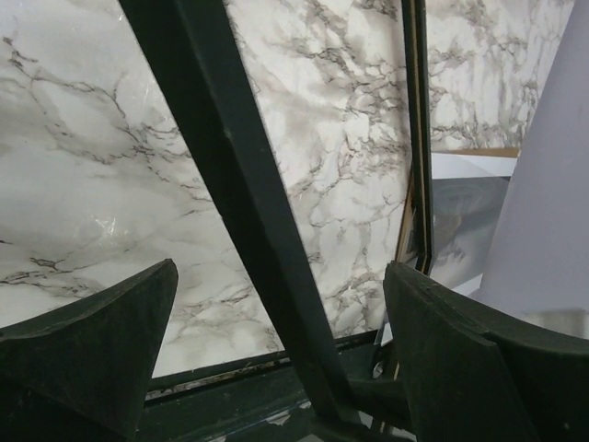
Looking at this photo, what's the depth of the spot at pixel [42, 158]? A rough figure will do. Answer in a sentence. From the look of it, the spot at pixel [42, 158] is 20 cm from the camera.
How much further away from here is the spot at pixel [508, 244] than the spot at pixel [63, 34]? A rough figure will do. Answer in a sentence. With the spot at pixel [63, 34] set to zero depth, the spot at pixel [508, 244] sits at 60 cm.
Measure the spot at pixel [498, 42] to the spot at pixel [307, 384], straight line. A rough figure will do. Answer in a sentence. The distance from the spot at pixel [498, 42] to the spot at pixel [307, 384] is 59 cm.
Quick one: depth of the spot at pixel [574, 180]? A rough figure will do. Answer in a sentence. From the viewpoint of this photo, the spot at pixel [574, 180] is 72 cm away.
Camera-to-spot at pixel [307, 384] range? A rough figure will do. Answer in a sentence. The z-distance from the camera to the spot at pixel [307, 384] is 21 cm.
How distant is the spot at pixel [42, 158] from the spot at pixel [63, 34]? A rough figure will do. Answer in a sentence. A string stretched from the spot at pixel [63, 34] to the spot at pixel [42, 158] would measure 7 cm.
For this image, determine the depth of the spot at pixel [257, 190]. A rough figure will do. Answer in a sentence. The z-distance from the camera to the spot at pixel [257, 190] is 13 cm.
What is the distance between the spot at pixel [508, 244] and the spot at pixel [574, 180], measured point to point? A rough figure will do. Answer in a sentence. The real-world distance between the spot at pixel [508, 244] and the spot at pixel [574, 180] is approximately 18 cm.
